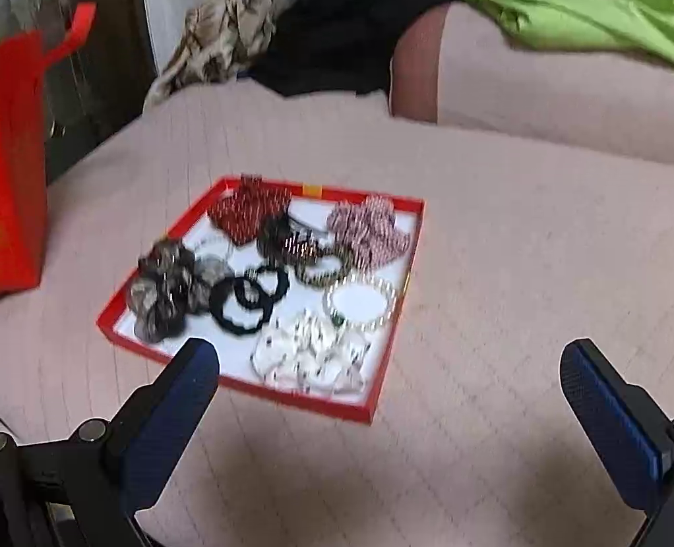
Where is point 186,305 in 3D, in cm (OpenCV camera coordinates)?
(-13.3, 3.0, 34.1)

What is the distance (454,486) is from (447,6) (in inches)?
30.65

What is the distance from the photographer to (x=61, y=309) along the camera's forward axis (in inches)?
15.06

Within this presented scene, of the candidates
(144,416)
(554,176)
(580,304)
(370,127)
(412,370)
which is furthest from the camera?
(370,127)

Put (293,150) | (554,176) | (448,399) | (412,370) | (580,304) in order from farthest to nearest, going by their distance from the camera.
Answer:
(293,150)
(554,176)
(580,304)
(412,370)
(448,399)

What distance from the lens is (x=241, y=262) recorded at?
0.41 m

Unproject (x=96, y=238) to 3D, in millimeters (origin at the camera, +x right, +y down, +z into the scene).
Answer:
(-324, -36, 474)

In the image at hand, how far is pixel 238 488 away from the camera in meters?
0.25

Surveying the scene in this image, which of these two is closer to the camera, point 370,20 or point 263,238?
point 263,238

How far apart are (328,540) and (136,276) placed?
28.0 cm

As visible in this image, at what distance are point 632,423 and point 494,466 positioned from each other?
0.692 feet

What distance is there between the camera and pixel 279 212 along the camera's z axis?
0.41 metres

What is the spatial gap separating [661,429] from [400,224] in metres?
0.39

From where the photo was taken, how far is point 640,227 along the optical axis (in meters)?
0.41

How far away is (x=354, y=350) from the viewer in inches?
10.76

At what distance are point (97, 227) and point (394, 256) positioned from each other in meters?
0.41

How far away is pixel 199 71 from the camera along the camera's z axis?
812 millimetres

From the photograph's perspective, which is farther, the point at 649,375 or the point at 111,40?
the point at 111,40

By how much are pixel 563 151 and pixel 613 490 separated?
1.776 ft

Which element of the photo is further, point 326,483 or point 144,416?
point 326,483

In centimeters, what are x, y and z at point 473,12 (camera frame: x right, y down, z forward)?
(24.5, -48.5, 60.8)

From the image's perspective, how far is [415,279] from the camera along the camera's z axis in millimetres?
391

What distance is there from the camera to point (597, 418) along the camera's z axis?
3.11 inches
